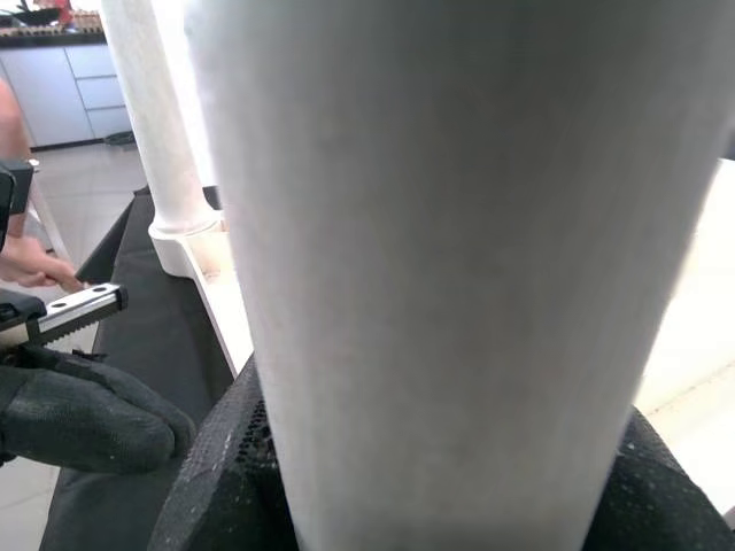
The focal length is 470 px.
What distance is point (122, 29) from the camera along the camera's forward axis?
36.1 centimetres

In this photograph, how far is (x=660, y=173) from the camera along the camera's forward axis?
0.136 feet

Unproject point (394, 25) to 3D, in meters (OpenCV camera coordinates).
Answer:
(0.002, -0.020, 0.037)

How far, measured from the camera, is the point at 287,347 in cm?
5.3

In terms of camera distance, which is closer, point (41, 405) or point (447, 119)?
point (447, 119)

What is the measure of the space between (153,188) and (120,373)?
0.26 metres

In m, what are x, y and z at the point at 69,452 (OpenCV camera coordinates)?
(-0.110, 0.068, 0.173)

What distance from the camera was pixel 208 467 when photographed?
0.06 m

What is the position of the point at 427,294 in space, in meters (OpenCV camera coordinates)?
(0.006, 0.002, 0.045)

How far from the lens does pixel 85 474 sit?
21.4 cm

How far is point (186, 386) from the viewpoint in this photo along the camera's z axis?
0.28 metres

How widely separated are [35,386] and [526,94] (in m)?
0.20

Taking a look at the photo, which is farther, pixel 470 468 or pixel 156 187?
pixel 156 187

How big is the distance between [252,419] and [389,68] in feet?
0.16

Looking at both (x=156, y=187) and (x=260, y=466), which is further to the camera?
(x=156, y=187)

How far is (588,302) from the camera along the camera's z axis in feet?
0.15

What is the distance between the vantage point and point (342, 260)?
0.151 feet

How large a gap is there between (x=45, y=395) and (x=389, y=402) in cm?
17.2

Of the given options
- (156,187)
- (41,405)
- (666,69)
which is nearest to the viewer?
(666,69)

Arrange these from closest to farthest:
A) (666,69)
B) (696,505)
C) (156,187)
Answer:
(666,69)
(696,505)
(156,187)

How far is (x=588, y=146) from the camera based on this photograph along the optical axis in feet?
0.13

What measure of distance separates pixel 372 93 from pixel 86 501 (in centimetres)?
23.2
